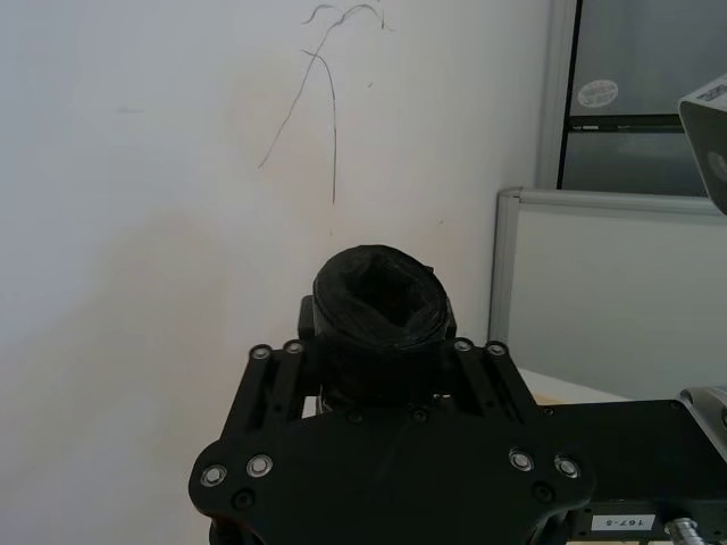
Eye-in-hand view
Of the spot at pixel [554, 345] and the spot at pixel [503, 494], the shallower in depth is the spot at pixel [503, 494].
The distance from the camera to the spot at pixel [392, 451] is 0.120 metres.
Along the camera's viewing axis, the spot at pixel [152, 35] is 0.191 metres out.
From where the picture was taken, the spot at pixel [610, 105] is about 1.035 metres away.
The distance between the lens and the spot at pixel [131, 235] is 0.206 metres.
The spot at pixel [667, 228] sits 0.662 metres from the camera.
